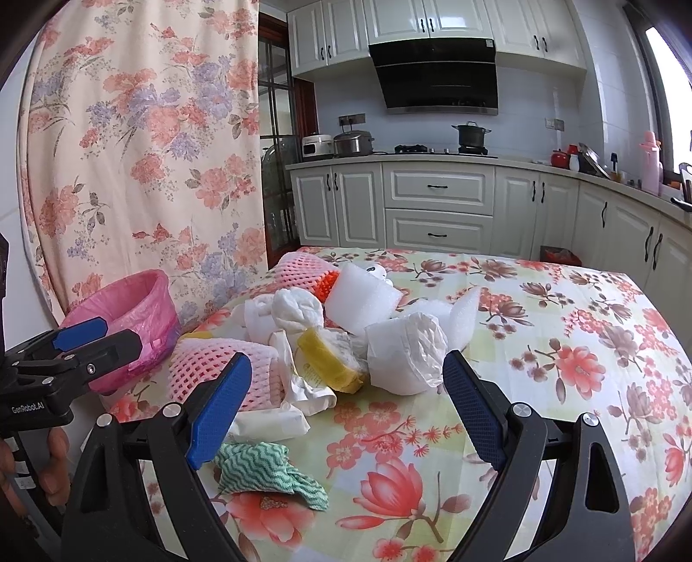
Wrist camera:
Of pixel (x=443, y=271) and pixel (x=274, y=368), the camera is closer to pixel (x=274, y=368).
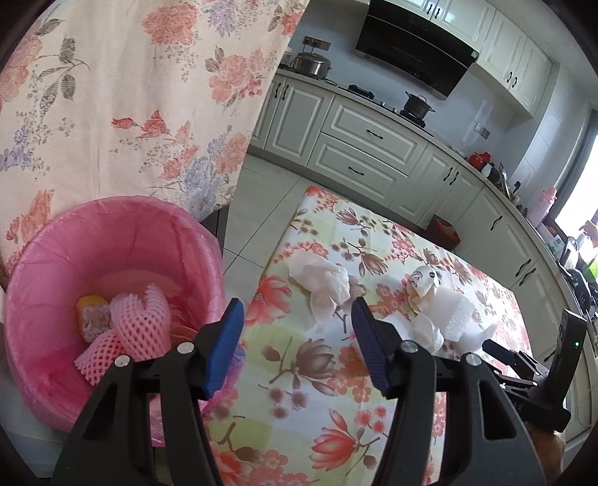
Of pixel (x=303, y=353) and pixel (x=342, y=85), the camera is closer to pixel (x=303, y=353).
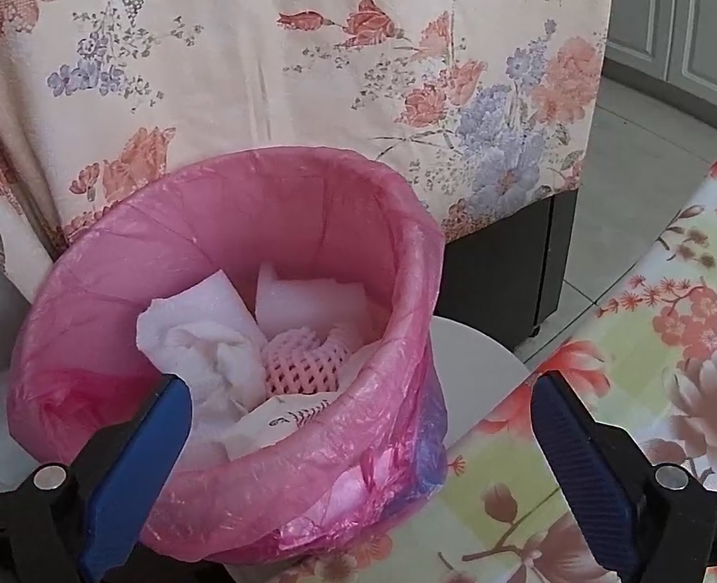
Of pixel (x=545, y=479) and pixel (x=567, y=572), the camera is closer to pixel (x=567, y=572).
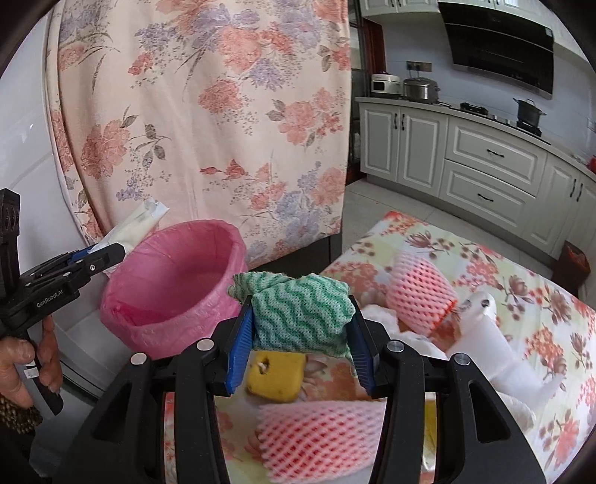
Of pixel (x=436, y=293) and pixel (x=209, y=77), the camera is closer to pixel (x=436, y=293).
